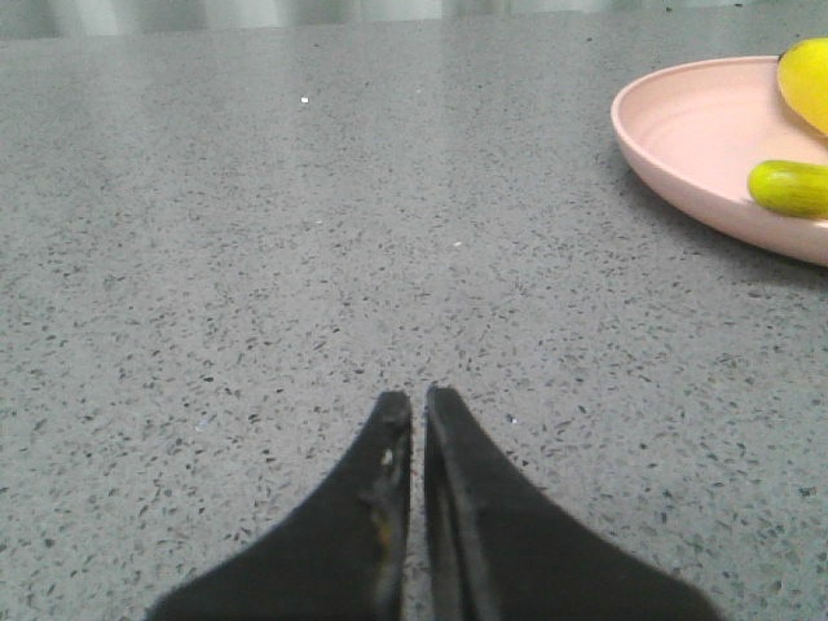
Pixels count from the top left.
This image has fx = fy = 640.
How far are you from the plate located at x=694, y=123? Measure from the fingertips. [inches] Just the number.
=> 11.4
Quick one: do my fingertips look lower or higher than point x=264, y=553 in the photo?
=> higher
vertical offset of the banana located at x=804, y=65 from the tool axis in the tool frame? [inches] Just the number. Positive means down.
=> -2.4
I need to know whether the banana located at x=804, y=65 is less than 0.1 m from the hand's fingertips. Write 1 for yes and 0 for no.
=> 0
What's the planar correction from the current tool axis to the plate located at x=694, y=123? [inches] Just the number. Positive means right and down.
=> [5.9, -1.3]
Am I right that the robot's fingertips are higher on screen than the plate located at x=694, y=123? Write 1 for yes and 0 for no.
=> 0
